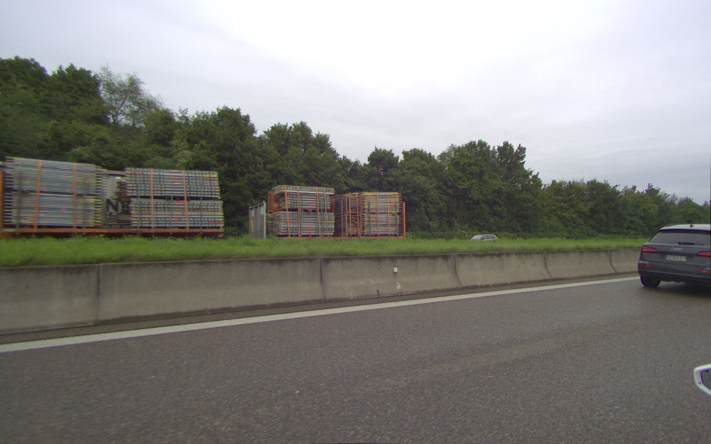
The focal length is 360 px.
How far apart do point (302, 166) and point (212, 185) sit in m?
26.3

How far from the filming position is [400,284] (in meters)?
7.81

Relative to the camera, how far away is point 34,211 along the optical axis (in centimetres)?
1172

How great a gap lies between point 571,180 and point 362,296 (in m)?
73.5

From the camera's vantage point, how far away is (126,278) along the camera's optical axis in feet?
17.8

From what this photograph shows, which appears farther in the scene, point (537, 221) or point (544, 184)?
point (544, 184)

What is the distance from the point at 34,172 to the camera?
11.6 meters

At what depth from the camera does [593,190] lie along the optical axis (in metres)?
70.7

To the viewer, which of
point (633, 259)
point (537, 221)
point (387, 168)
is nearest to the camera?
point (633, 259)

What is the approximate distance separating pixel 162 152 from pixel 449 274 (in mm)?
34934

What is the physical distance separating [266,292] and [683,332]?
253 inches

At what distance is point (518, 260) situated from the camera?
998cm

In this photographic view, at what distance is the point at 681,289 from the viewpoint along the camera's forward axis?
766cm

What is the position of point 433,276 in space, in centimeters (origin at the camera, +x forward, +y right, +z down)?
(836, 173, 114)

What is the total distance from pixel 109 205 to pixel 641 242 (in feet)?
49.1

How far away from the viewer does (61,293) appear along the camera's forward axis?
16.5 feet

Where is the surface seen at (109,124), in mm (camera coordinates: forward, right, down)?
(38348, -26153, -10115)

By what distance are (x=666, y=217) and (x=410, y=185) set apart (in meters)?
66.7

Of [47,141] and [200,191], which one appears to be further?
[47,141]

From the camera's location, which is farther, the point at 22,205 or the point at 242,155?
the point at 242,155

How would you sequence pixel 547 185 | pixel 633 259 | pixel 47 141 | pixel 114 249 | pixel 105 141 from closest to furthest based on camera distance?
pixel 114 249, pixel 633 259, pixel 47 141, pixel 105 141, pixel 547 185

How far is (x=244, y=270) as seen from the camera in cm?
631

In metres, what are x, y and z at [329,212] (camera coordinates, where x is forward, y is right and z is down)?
(16.55, -1.29, -0.51)
